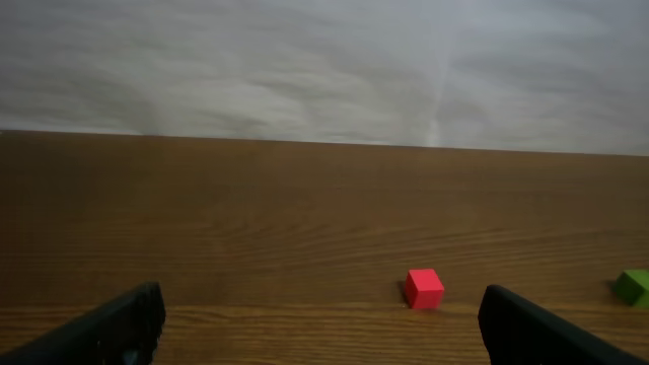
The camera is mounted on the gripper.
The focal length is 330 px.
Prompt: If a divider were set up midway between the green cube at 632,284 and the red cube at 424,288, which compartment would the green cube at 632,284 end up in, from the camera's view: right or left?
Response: Right

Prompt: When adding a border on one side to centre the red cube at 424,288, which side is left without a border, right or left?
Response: Left

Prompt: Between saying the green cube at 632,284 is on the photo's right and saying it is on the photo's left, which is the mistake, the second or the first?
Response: The second

